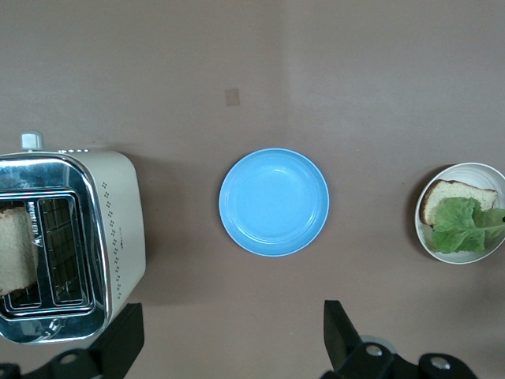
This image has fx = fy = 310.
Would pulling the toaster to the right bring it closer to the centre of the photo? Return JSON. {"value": "yes"}
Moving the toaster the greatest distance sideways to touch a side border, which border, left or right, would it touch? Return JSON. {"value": "right"}
